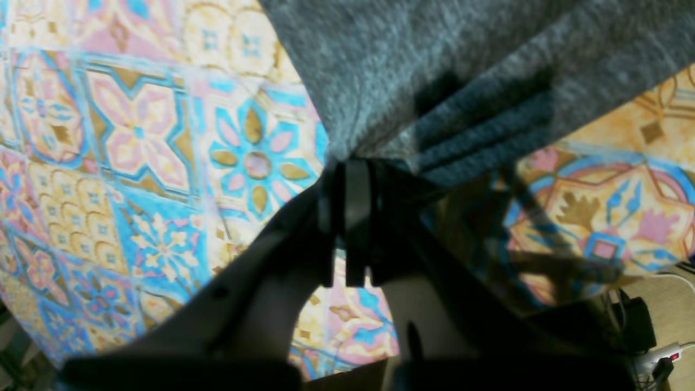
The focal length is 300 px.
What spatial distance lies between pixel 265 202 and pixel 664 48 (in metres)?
0.188

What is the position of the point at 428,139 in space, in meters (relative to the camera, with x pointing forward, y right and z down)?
(0.126, 0.032, -0.025)

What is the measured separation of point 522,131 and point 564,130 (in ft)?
0.052

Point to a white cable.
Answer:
(690,283)

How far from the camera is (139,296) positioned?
0.861 ft

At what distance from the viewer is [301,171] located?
16.7cm

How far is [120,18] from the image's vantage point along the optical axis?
0.539ft

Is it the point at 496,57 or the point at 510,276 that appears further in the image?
the point at 510,276

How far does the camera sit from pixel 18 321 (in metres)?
0.374

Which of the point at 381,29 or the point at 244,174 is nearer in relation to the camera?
the point at 381,29

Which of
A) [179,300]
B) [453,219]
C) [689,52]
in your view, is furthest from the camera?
[179,300]

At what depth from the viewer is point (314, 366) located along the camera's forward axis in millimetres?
224

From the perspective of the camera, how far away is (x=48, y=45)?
187 mm

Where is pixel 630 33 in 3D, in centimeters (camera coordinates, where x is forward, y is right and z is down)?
(9.8, 9.5, -5.6)

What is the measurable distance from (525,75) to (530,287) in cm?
10.3

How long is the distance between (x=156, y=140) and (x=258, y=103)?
0.276ft

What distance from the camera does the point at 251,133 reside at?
0.167m

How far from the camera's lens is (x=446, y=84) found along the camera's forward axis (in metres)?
0.118
